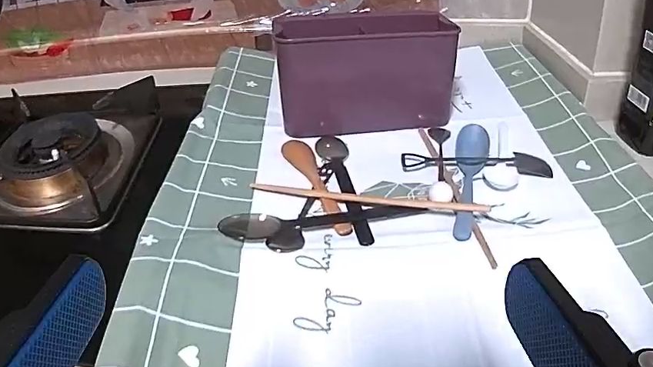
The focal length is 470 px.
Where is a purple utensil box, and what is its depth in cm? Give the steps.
Position in the image: (359, 72)
Endpoints: (279, 77), (454, 68)
Apparent span = √((454 − 279)² + (77 − 68)²) = 175 px
True span ≈ 17.8 cm
Depth = focal length × true span / apparent span = 470 × 17.8 / 175 = 47.8 cm
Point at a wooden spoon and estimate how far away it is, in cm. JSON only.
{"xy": [299, 155], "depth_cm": 45.8}
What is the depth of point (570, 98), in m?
0.49
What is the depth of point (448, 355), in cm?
25.5
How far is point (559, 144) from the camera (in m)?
0.45
